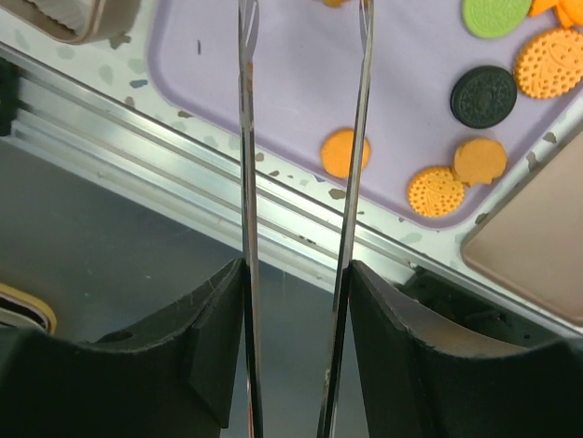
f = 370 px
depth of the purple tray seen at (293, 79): 29.3 centimetres
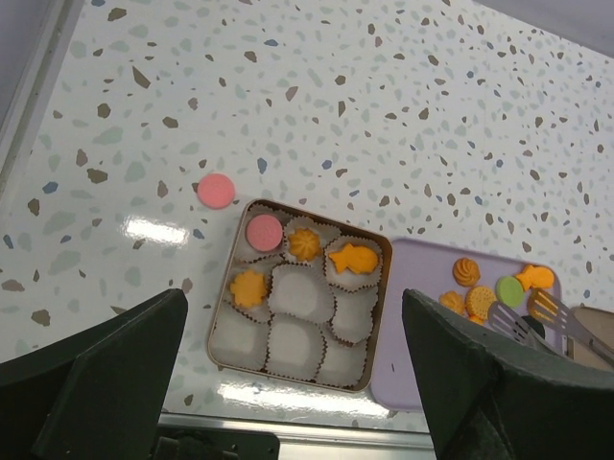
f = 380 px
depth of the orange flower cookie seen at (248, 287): 43.3 centimetres
